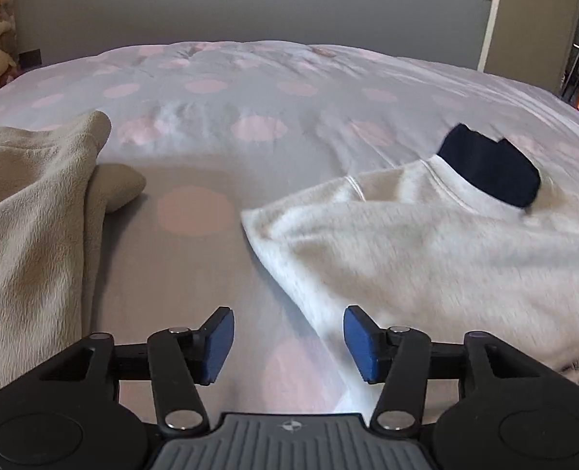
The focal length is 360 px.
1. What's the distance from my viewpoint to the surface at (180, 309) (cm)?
23.7 cm
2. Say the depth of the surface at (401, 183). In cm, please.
35.7 cm
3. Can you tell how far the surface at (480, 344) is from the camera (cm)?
8.8 cm
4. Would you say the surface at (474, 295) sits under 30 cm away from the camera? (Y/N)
Y
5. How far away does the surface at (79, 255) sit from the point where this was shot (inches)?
7.9 in
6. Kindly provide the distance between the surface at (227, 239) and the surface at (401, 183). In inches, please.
7.4 in
